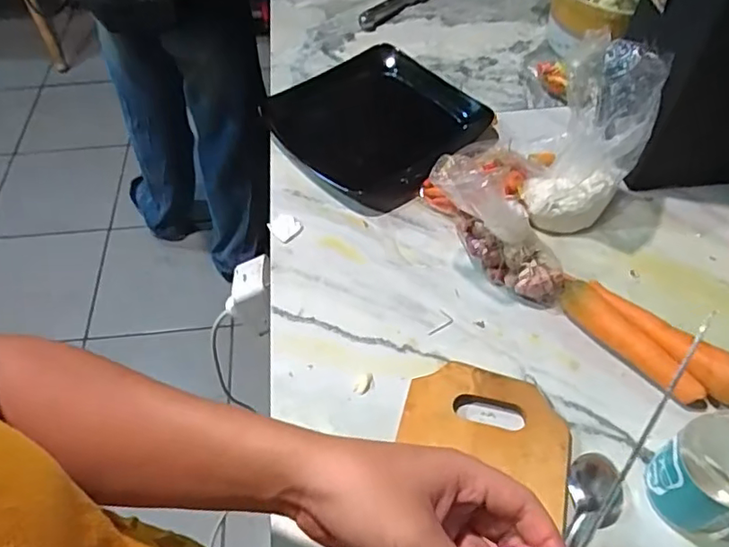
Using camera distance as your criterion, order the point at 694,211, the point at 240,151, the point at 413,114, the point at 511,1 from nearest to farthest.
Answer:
the point at 694,211, the point at 413,114, the point at 511,1, the point at 240,151

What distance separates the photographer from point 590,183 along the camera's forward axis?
1.980 ft

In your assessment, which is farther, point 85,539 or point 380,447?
point 380,447

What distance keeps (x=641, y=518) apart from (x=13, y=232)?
76.27 inches

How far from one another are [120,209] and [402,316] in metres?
1.529

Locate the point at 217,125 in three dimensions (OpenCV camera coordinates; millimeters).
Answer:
(-343, -344, 1340)

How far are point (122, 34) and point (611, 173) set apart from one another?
0.886 metres

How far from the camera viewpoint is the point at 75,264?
6.105 feet

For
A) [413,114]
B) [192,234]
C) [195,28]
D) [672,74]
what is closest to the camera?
[672,74]

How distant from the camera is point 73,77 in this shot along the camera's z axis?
2.279 metres

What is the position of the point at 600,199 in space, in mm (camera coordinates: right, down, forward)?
(242, -76, 597)

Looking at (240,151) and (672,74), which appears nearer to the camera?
(672,74)

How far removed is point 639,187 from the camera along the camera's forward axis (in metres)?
0.640

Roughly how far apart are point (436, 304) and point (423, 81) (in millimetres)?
338

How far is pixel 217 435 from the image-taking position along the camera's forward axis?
31.1 centimetres

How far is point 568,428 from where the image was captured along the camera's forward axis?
1.560 ft

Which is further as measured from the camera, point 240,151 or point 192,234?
point 192,234

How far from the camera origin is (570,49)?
0.751m

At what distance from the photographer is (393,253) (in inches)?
23.72

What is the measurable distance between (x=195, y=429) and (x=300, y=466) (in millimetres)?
65

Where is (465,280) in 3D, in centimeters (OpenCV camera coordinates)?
(10.1, 0.7, 58.0)

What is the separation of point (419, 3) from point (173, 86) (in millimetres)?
577

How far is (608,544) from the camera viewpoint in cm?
42.9
